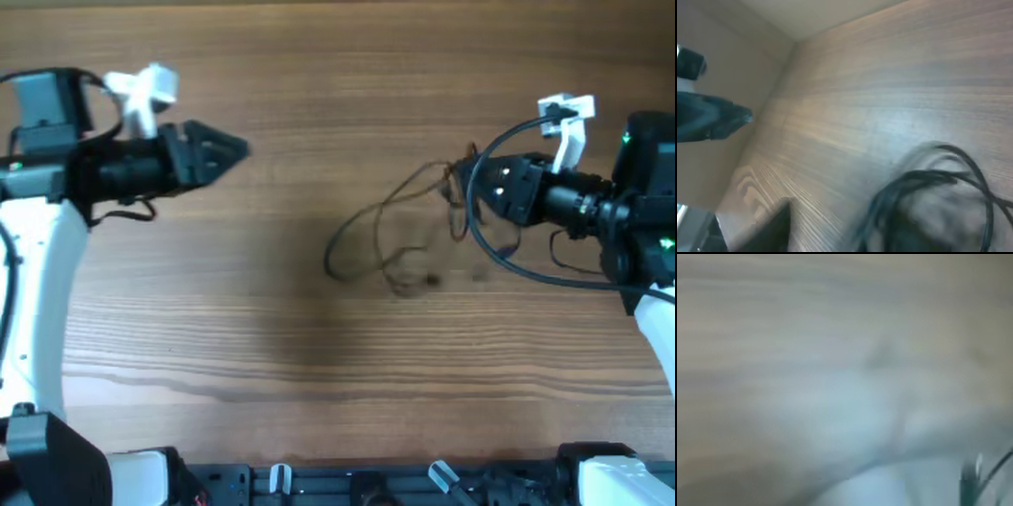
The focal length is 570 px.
(1) How far is point (x=790, y=369) from where the picture was taken?
A. 8.5 inches B. 14.8 inches
Solution: B.
(2) Compute the depth of point (x=784, y=268) in camera coordinates.
A. 10.8 inches B. 15.2 inches C. 7.7 inches
Solution: B.
(3) I need the actual distance from point (x=858, y=402) to point (x=853, y=266), not the on-screen one.
A. 1.9 inches B. 4.0 inches
Solution: B.
(4) Determine the distance from point (x=790, y=369) to point (x=784, y=268).
A. 2.6 inches B. 5.1 inches C. 0.7 inches D. 1.3 inches
Solution: A.
(5) What's the depth to point (x=858, y=402)?
A. 8.4 inches B. 58.6 inches C. 16.0 inches D. 30.6 inches
Solution: C.
(6) Compute the norm of the vector from point (x=724, y=345) to point (x=745, y=338).
Solution: 0.6 inches.
